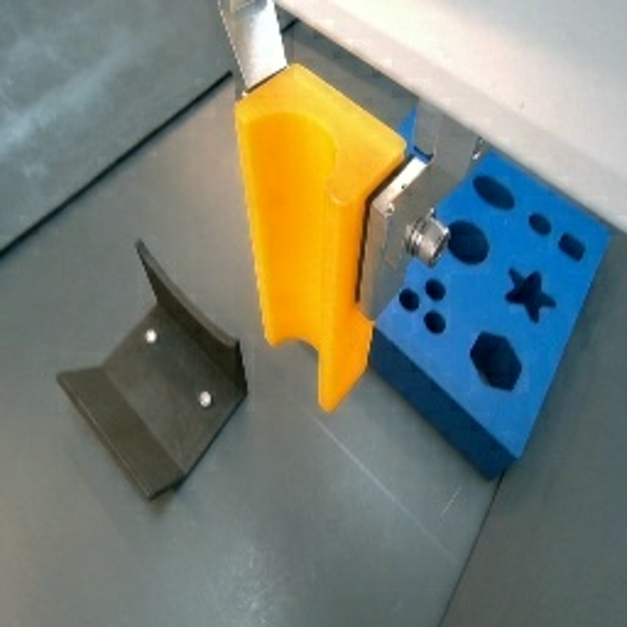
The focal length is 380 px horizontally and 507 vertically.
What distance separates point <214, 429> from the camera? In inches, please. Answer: 13.2 in
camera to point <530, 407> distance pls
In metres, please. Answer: 0.302 m
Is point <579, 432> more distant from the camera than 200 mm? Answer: yes
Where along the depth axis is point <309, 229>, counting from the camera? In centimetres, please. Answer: 14.6 cm
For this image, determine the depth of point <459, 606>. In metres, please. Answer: 0.277 m
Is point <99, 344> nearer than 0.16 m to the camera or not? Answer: no
